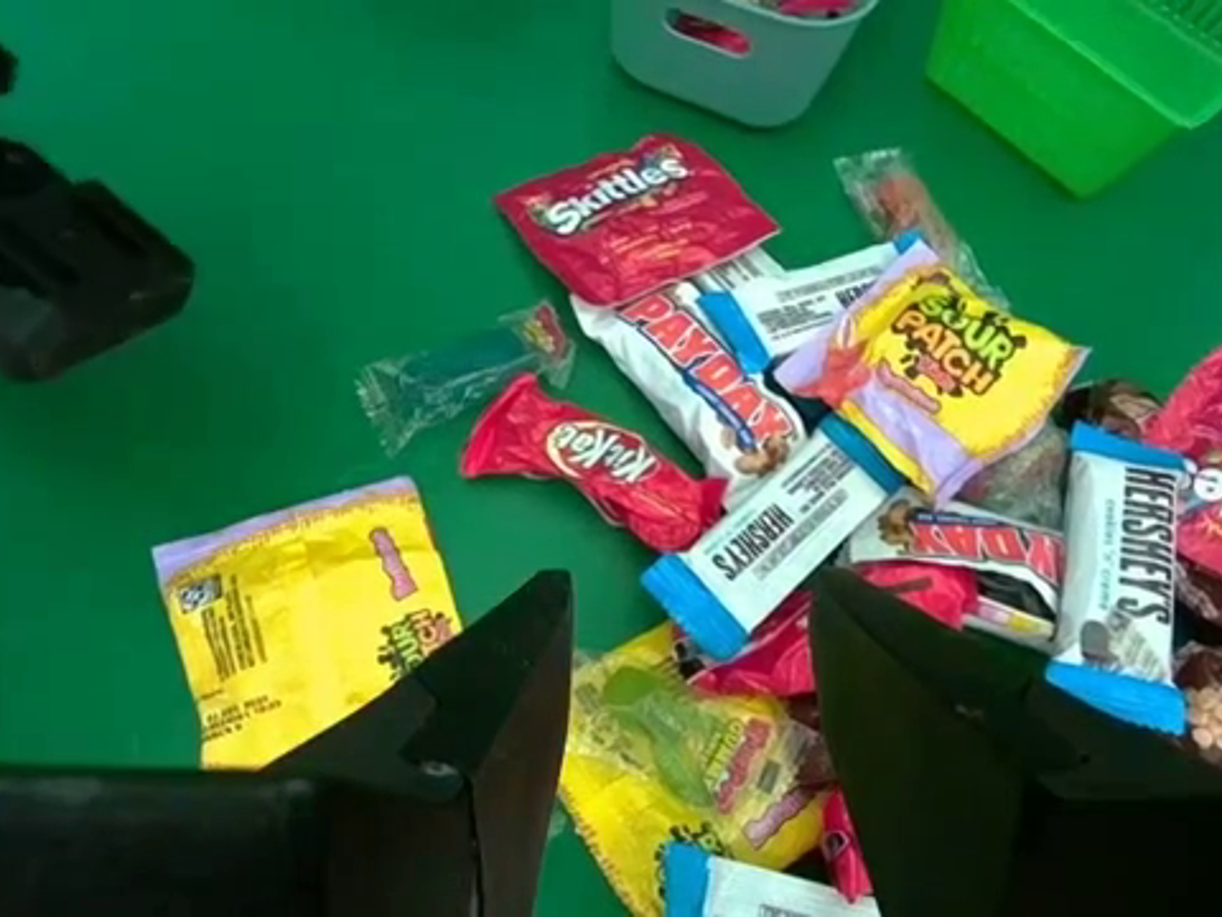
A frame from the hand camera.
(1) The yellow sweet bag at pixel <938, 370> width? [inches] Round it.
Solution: 3 inches
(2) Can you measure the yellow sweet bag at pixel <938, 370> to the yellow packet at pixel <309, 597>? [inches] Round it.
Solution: 8 inches
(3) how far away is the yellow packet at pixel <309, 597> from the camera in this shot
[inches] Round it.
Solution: 10 inches
